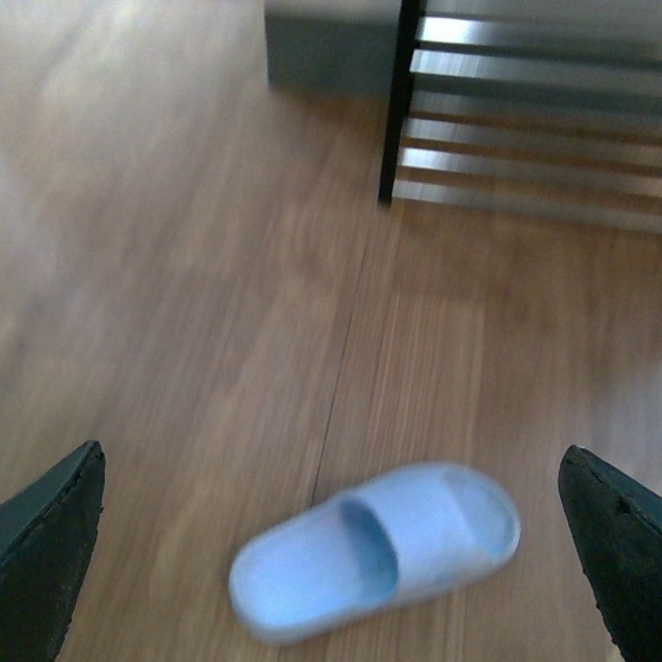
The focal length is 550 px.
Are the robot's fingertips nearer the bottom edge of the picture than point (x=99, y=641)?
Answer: No.
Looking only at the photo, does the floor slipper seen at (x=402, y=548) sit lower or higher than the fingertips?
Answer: Lower.
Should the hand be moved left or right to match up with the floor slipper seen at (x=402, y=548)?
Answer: Right.
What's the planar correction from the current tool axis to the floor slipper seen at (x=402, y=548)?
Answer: Right by 3.0in; down by 10.7in.
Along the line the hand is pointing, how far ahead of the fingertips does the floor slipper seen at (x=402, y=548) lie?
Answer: About 7.9in.
